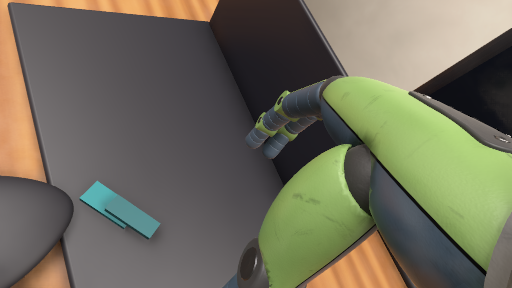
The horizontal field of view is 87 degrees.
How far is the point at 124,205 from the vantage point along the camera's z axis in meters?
0.32

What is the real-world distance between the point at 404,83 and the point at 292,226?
1.38m

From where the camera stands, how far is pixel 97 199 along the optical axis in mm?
316

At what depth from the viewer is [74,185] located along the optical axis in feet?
1.05

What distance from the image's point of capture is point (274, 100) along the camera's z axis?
44.5 cm

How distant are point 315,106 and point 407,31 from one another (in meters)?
1.33

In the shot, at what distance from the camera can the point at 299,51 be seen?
1.266 feet

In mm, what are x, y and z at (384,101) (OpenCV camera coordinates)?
(40, -13, 85)

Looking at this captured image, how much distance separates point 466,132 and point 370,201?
27 mm

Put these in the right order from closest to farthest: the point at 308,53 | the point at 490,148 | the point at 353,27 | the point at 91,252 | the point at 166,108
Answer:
the point at 490,148 < the point at 91,252 < the point at 308,53 < the point at 166,108 < the point at 353,27

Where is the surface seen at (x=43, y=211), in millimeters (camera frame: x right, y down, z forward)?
(-220, 70, 282)

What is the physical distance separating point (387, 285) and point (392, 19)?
1173 mm

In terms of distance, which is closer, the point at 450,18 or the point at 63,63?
the point at 63,63

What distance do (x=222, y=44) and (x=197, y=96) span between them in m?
0.14

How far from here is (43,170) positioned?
32.3 cm

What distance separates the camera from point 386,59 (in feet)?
4.25

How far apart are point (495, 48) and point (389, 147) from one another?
1.570ft

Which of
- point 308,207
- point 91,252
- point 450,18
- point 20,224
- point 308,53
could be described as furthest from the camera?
point 450,18

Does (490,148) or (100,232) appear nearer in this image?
(490,148)

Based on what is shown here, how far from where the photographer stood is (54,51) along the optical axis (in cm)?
37.8

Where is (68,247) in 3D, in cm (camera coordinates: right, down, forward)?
(-20.0, 11.0, 29.1)

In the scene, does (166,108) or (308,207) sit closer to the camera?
(308,207)

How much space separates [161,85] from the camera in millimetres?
439
